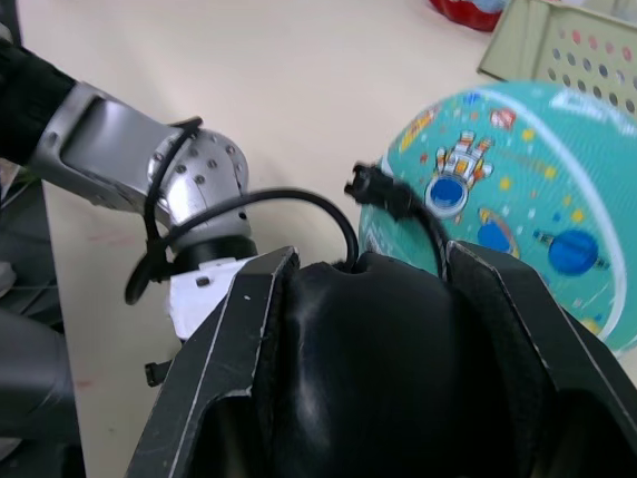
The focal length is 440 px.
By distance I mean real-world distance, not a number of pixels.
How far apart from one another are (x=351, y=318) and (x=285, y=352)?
12mm

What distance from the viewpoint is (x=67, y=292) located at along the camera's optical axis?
11.83 inches

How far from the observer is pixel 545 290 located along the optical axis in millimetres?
70

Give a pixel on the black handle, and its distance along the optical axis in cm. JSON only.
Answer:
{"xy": [376, 379], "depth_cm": 6.8}

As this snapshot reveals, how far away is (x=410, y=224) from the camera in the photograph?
0.19m

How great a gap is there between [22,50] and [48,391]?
1.086 ft

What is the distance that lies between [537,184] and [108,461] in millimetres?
256

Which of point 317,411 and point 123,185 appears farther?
point 123,185

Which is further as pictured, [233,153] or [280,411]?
[233,153]

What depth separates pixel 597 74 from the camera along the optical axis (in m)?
0.46

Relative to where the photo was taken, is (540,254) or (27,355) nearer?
(540,254)

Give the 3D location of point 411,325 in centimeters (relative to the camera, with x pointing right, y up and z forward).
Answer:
(1.6, -1.5, 7.4)

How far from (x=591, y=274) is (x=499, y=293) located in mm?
141

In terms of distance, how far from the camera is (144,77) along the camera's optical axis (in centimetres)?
49.5

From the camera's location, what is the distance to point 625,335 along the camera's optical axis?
0.654 feet

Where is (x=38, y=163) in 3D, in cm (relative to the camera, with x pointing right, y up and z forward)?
(-15.9, 4.3, 24.5)

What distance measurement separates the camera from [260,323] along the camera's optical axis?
0.07 metres

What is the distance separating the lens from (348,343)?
0.232ft

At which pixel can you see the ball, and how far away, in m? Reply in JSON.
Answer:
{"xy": [542, 192], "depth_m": 0.185}
